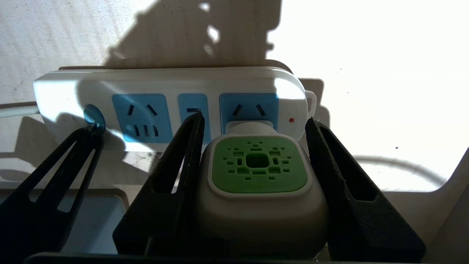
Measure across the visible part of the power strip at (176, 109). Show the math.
Real size ≈ 21.2 cm
Edges: (40, 111), (315, 107)
Size in the image = √((315 - 40)² + (111 - 107)²) = 275 px
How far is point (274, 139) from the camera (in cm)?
10.0
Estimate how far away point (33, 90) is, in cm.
20.2
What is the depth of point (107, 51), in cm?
18.4
